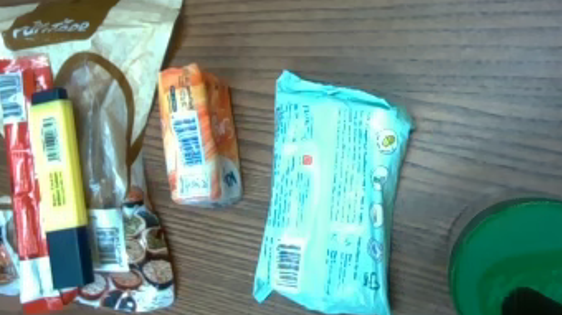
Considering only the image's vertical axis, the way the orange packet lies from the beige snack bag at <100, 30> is down.
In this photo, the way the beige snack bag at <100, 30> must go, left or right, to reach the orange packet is right.
